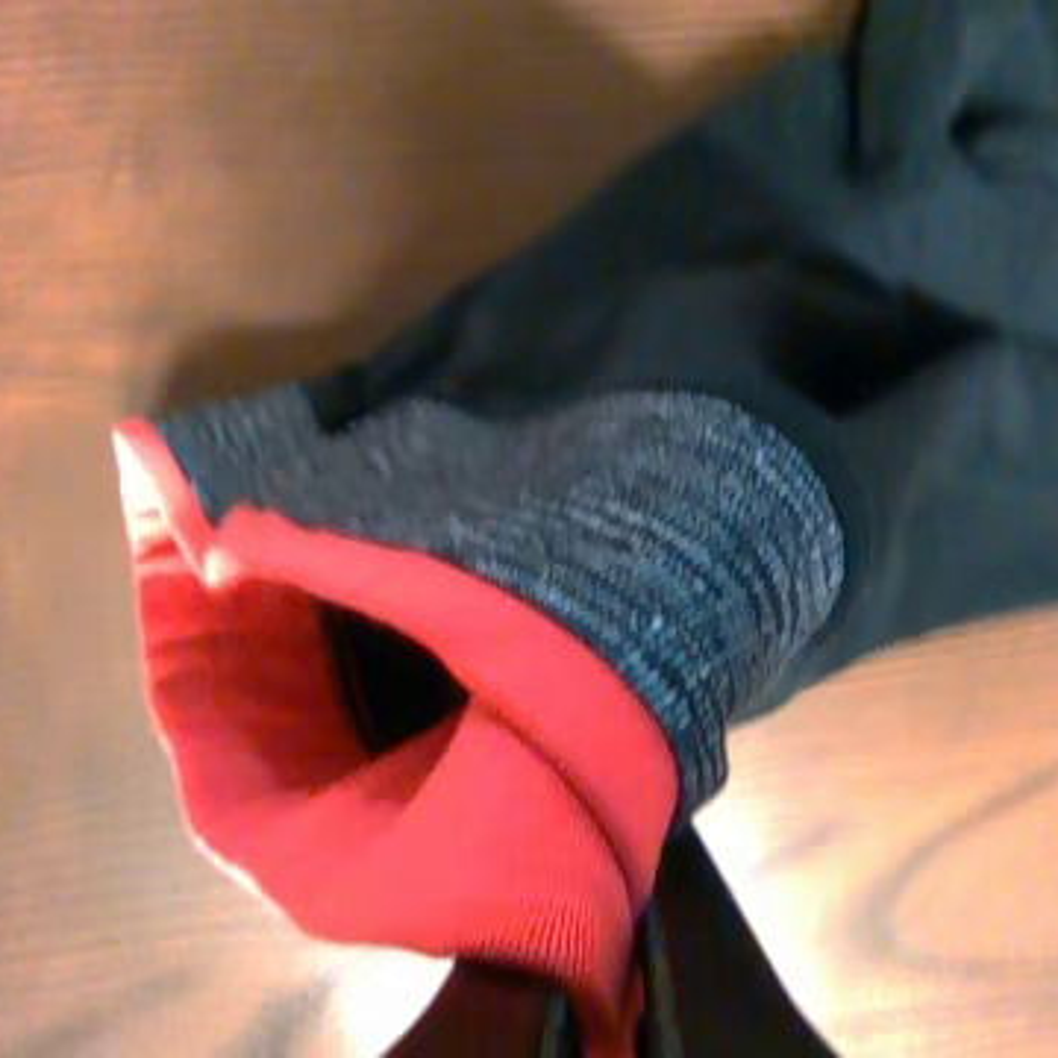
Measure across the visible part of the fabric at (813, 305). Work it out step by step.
True size ≈ 19.3 cm
Edges: (705, 115), (989, 614)
Size in the image = √((989 − 705)² + (614 − 115)²) = 574 px
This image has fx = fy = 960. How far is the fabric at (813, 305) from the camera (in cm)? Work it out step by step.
Distance = focal length × true size / size in the image = 960 × 19.3 / 574 = 32.3 cm
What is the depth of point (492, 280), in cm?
30.0
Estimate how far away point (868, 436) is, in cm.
31.3
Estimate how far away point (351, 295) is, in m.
0.30
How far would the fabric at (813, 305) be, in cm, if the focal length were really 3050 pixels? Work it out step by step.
Distance = focal length × true size / size in the image = 3050 × 19.3 / 574 = 102.6 cm
